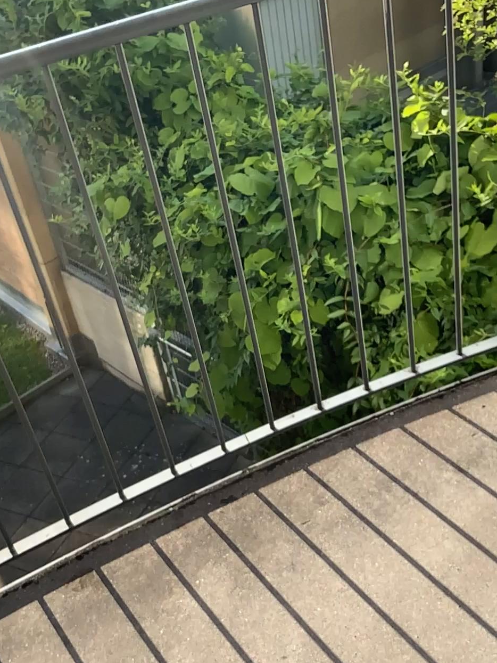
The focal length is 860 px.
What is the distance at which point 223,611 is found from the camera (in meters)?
1.67

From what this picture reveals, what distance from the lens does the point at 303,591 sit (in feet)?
5.52

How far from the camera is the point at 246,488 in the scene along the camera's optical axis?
1943mm

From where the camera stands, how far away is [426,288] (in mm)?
4226

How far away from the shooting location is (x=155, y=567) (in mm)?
1792

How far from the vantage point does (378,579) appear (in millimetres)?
1678

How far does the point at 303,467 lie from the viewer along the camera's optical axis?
1.96m

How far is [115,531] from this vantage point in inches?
74.9

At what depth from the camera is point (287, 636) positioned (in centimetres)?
161

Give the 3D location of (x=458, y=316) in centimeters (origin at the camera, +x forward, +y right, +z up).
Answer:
(415, 102, 7)

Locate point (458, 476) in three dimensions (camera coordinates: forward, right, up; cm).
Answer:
(186, 46, -31)
